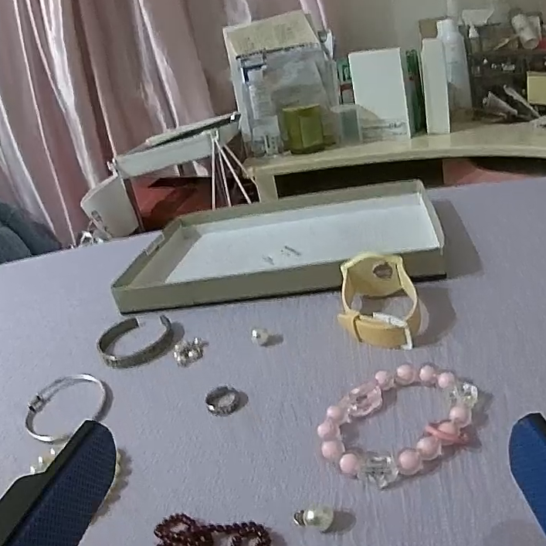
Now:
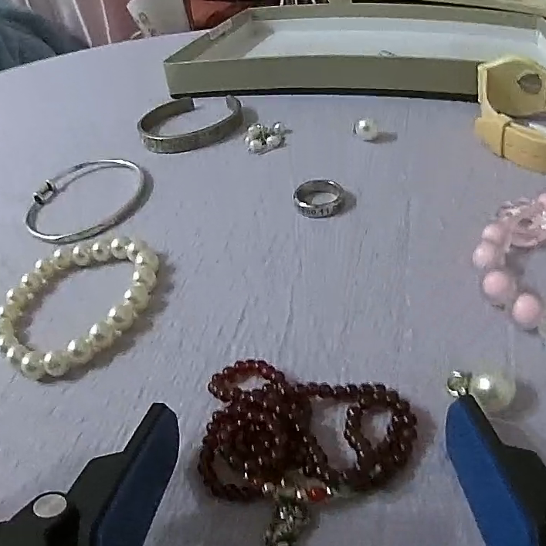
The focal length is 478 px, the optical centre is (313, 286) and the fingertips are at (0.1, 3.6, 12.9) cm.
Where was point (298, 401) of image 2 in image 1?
[204, 535]
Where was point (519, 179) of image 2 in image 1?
[370, 357]
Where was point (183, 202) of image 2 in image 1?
[134, 409]
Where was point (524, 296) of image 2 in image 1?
[346, 455]
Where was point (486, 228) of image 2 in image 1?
[329, 409]
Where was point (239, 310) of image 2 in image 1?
[172, 485]
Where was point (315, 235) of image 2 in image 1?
[219, 429]
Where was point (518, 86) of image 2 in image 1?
[375, 275]
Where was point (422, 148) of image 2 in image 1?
[302, 342]
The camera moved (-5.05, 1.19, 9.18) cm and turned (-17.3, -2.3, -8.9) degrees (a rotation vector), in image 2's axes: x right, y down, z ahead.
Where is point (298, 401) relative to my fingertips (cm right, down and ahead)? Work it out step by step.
Match in image 1: (204, 535)
Lens distortion: too large to triangulate
Depth ≈ 13.0 cm
Right of the camera = (x - centre x) · depth / focal length = (298 - 313) · 13.0 / 478 = -0.4 cm
Down from the camera = (y - centre y) · depth / focal length = (401 - 286) · 13.0 / 478 = 3.1 cm
Offset = (right, down, depth) - fingertips = (-0.4, 3.1, 13.0) - (0.1, 3.6, 12.9) = (-0.5, -0.5, 0.1) cm
Between the fingers? yes
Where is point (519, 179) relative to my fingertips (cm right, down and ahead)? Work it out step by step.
Match in image 1: (370, 357)
Lens distortion: too large to triangulate
Depth ≈ 21.0 cm
Right of the camera ≈ 9.9 cm
Down from the camera ≈ -5.1 cm
Offset = (right, down, depth) - fingertips = (9.9, -5.1, 21.0) - (0.1, 3.6, 12.9) = (9.8, -8.7, 8.1) cm
Between the fingers? no
